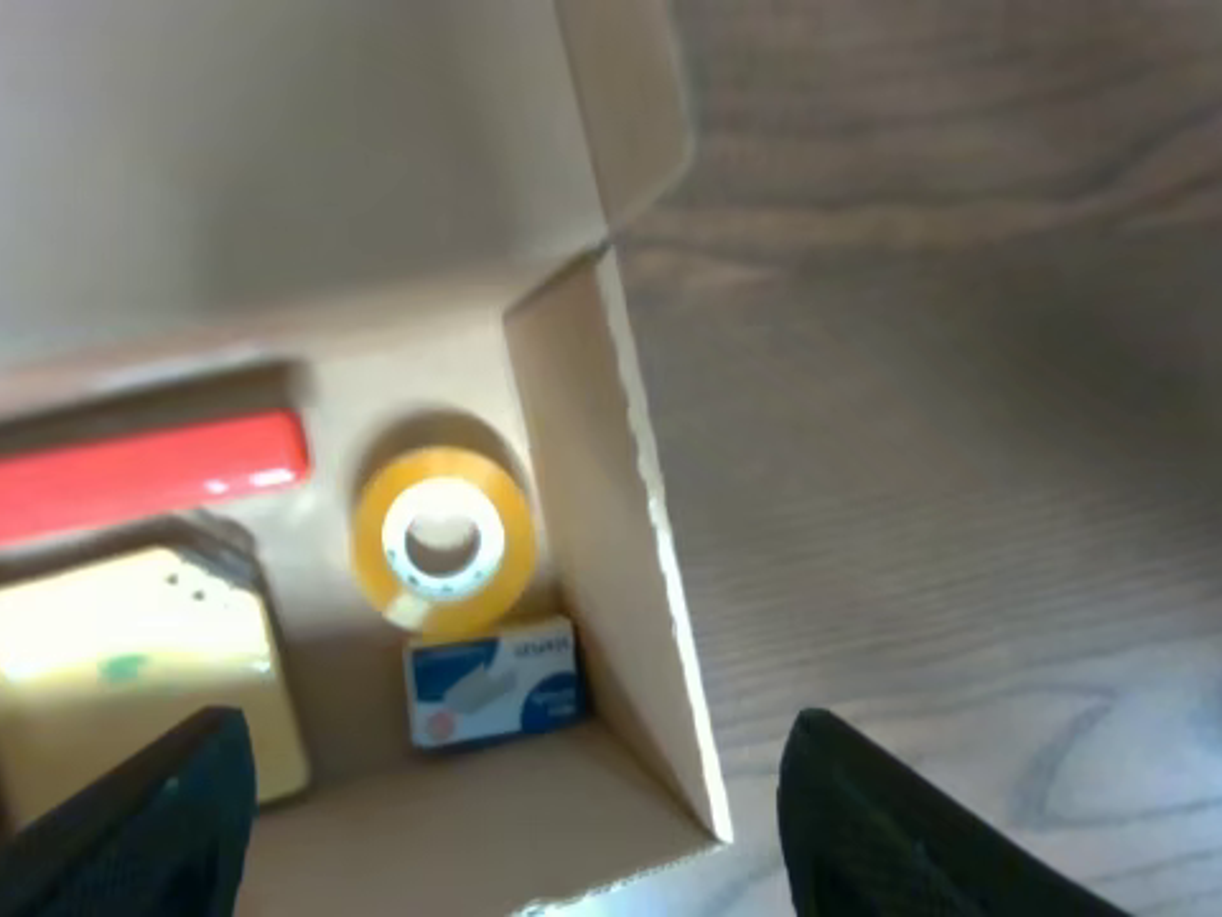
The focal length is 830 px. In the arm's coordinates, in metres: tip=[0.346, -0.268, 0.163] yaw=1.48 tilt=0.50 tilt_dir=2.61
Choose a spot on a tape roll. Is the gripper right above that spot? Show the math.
Tape roll: at (439, 482)
Going straight down, the gripper lands at: (389, 567)
Gap right in the image: about 0.014 m
Gap up in the image: about 0.025 m
Image right, in the arm's axes = (cos(yaw), sin(yaw)) = (cos(1.48), sin(1.48)) = (0.091, 0.996)
Image up, in the arm's axes = (-sin(yaw), cos(yaw)) = (-0.996, 0.091)
Move = gap right * image right + gap up * image up = 0.014 * (0.091, 0.996) + 0.025 * (-0.996, 0.091) = (-0.024, 0.016) m
New position = tip + move = (0.346, -0.268) + (-0.024, 0.016) = (0.322, -0.252) m
Length of the move = sqrt((-0.024)^2 + 0.016^2) = 0.029 m
Lined up (within 0.02 m)? 0.029 >= 0.02, so no
